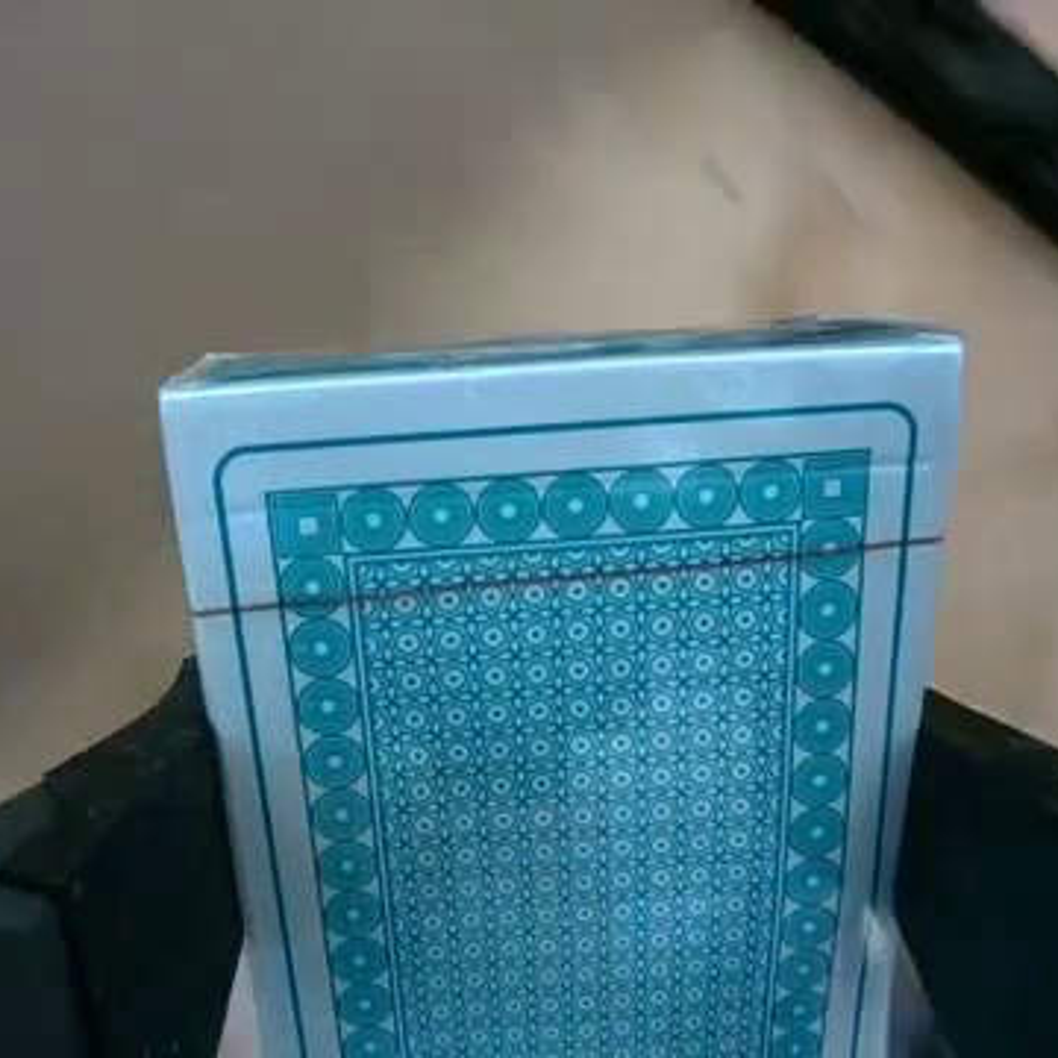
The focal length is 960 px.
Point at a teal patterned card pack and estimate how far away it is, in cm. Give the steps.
Position in the image: (551, 706)
Edge pixels: (204, 690), (921, 690)
Apparent size = 921 - 204 = 717 px
True size: about 6.5 cm
Distance from the camera = focal length * true size / apparent size = 960 * 6.5 / 717 = 8.7 cm
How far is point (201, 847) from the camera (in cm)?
7.3
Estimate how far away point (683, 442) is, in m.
0.08
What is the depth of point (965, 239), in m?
0.43
